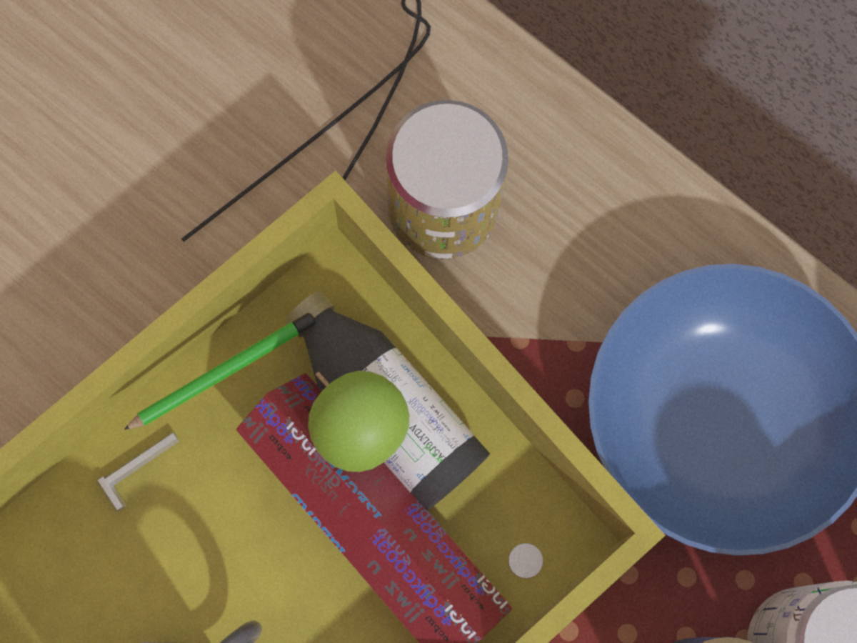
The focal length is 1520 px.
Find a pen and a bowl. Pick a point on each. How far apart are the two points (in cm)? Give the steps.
Pen: at (222, 371), depth ≈ 93.1 cm
Bowl: at (730, 409), depth ≈ 99.2 cm
Gap in the image plane ≈ 32.4 cm
Depth gap = 99.2 - 93.1 = 6.1 cm
Distance = sqrt(gap in the image plane^2 + depth gap^2) = sqrt(32.4^2 + 6.1^2) = 33.0 cm
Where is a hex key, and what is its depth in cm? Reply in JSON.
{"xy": [131, 468], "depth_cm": 97.2}
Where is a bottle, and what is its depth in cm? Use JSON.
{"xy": [432, 422], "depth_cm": 93.5}
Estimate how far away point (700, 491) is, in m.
0.979
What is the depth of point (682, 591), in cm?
97.1
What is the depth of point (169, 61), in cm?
104.0
